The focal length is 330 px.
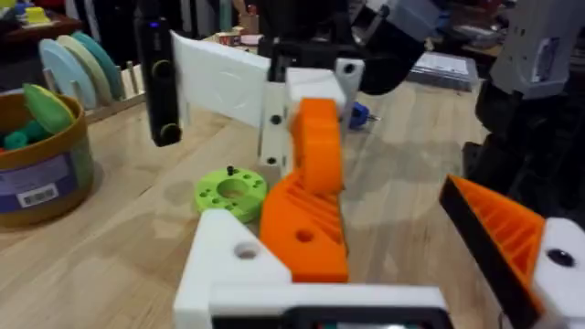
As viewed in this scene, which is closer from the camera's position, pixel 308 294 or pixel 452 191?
pixel 308 294

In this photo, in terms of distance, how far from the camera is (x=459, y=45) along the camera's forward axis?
52.37 inches

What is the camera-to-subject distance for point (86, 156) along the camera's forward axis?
37.9 centimetres

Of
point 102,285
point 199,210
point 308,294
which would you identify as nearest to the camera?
point 308,294

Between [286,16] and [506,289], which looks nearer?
[506,289]

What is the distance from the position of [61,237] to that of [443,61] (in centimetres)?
86.9

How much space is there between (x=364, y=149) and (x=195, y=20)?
8.063ft

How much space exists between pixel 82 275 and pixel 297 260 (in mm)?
277

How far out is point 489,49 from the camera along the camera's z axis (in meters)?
1.330

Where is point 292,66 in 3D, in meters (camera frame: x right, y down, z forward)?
(0.001, -0.072, 0.235)

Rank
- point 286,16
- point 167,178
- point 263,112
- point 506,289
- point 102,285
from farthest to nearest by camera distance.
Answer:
point 167,178 > point 102,285 > point 286,16 > point 263,112 > point 506,289

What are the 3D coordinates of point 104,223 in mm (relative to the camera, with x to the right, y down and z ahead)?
(-206, 62, 371)

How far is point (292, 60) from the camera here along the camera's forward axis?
23.4 cm

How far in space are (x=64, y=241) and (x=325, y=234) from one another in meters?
0.323

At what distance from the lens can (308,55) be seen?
0.228 meters

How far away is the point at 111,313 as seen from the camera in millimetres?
289

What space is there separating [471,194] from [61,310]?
0.332 m

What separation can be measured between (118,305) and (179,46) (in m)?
0.231

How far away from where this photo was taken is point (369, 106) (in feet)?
2.190

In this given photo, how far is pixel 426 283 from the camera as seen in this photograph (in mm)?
336

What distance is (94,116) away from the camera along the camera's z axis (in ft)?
1.776

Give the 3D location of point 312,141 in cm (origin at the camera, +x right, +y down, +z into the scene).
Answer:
(1.1, -1.3, 16.5)

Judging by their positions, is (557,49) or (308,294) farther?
(557,49)
